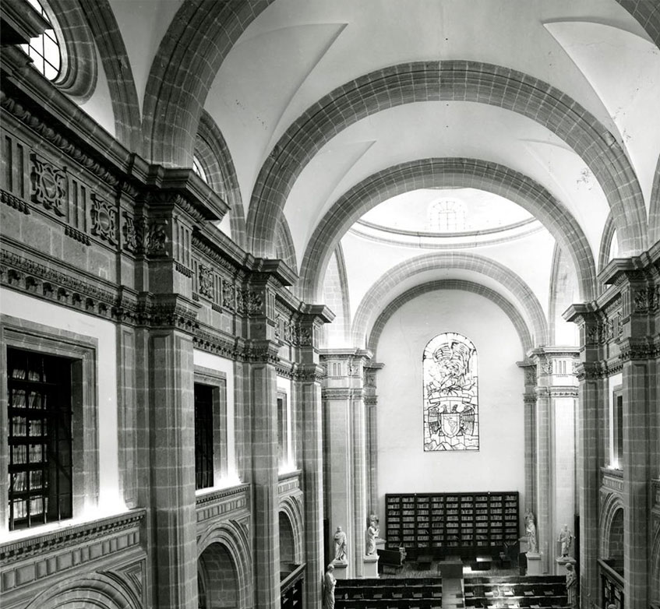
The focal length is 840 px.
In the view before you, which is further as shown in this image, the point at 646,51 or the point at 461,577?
the point at 461,577

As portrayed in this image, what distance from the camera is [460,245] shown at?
32188 mm

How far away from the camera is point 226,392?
51.3ft

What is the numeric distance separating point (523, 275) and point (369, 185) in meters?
11.6

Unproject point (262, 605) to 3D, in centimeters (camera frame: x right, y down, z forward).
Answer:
(-133, 590, 1647)

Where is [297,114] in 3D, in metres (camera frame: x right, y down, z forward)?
(-0.66, -3.82, 16.86)

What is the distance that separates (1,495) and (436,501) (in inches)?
1185

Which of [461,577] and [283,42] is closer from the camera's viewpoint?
[283,42]

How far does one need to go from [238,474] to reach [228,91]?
23.6 ft

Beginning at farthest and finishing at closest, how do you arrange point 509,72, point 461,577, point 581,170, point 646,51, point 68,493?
1. point 461,577
2. point 581,170
3. point 509,72
4. point 646,51
5. point 68,493

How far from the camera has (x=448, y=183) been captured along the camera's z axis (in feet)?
75.2

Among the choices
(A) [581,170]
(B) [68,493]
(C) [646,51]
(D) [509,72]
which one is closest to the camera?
(B) [68,493]

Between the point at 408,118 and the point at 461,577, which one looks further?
the point at 461,577

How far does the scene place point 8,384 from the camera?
8664 mm

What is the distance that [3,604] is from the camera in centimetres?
766

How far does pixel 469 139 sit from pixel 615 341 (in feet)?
19.8

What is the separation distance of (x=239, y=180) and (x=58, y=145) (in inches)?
292

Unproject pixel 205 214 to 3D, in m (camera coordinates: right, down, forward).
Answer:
(-1.84, -1.33, 12.39)

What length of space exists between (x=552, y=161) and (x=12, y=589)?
15.9 meters

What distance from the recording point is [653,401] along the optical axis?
621 inches

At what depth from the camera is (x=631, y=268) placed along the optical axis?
624 inches

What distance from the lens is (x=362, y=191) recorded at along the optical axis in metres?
22.4

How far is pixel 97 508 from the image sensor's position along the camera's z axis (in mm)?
9961
